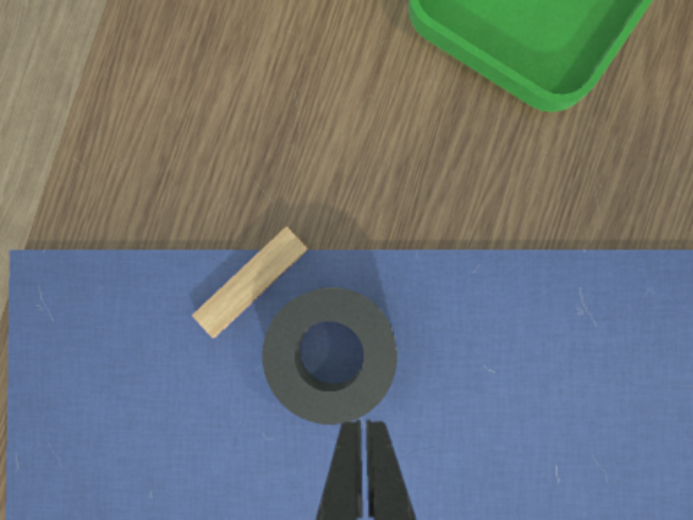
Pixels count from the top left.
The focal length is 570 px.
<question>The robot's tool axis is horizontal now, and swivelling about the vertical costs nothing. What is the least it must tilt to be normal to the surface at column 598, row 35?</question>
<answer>90°</answer>
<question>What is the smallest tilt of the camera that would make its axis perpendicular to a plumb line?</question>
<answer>86°</answer>
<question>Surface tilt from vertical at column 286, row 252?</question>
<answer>90°</answer>
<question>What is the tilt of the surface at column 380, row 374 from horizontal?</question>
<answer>0°</answer>
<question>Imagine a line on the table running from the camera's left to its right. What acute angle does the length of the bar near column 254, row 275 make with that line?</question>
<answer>43°</answer>
